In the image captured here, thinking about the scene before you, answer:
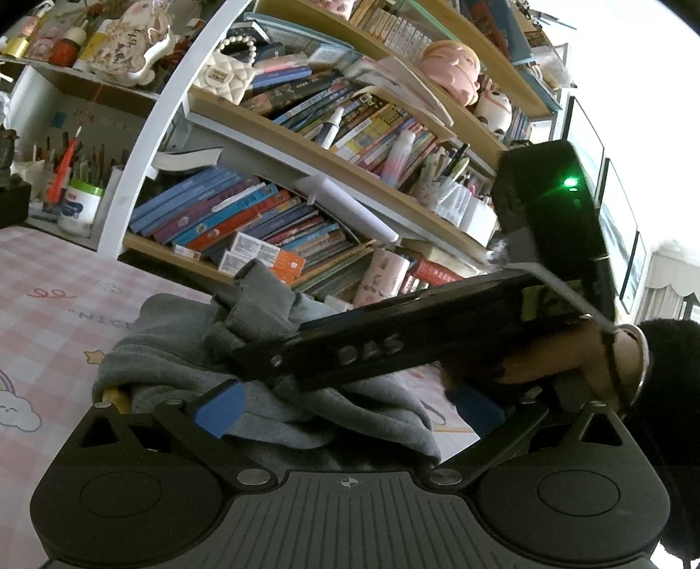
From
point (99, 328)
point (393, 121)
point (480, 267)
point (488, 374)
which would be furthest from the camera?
point (480, 267)

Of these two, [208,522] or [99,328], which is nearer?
[208,522]

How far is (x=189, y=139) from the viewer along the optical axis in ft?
2.193

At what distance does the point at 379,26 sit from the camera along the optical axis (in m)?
0.608

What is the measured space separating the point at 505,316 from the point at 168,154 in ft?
1.929

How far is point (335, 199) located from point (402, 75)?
0.307m

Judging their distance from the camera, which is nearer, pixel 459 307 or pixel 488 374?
pixel 459 307

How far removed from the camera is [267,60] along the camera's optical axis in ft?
1.638

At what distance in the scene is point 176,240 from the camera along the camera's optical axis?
554mm

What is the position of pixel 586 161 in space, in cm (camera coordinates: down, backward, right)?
(-82.0, -140.7, 138.0)

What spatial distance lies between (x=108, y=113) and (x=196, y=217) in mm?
454

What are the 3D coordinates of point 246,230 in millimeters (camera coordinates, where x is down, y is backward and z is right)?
(-140, -613, -206)

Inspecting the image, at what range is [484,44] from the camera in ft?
2.109

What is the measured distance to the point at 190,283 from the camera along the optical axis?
560mm

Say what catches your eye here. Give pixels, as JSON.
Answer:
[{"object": "garment", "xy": [263, 385]}]

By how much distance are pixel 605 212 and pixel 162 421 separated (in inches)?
94.45

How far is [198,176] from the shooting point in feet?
1.805

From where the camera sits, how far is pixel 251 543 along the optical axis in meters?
0.040
